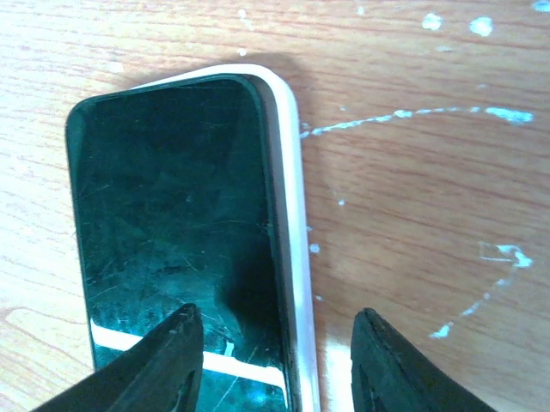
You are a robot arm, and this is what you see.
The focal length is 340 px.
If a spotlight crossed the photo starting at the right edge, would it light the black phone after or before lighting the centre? after
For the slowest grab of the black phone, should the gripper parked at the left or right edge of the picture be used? right
